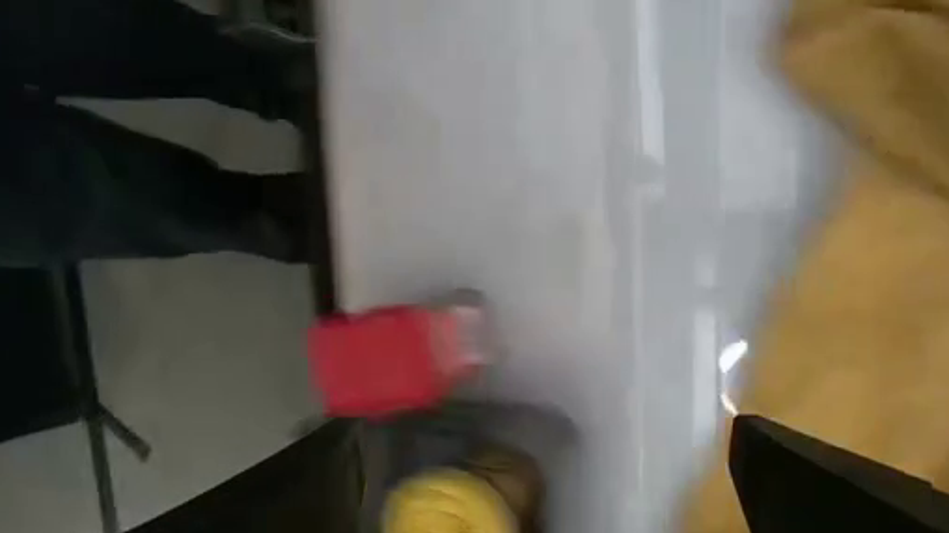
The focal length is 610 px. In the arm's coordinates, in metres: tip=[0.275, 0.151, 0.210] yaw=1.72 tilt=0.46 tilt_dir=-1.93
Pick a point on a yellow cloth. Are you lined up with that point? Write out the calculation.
Yellow cloth: pixel (920, 345)
Spot straight below the gripper: (689, 319)
Offset right in the picture: about 0.098 m
Offset up in the picture: about -0.007 m
Picture right, in the arm's axes = (cos(yaw), sin(yaw)) = (cos(1.72), sin(1.72)) = (-0.149, 0.989)
Picture up, in the arm's axes = (-sin(yaw), cos(yaw)) = (-0.989, -0.149)
Move = offset right * picture right + offset up * picture up = 0.098 * (-0.149, 0.989) + (-0.007) * (-0.989, -0.149) = (-0.008, 0.098) m
New position = tip + move = (0.275, 0.151) + (-0.008, 0.098) = (0.267, 0.249) m
Length of the move = sqrt((-0.008)^2 + 0.098^2) = 0.098 m
Lined up (within 0.02 m)? 0.098 >= 0.02, so no
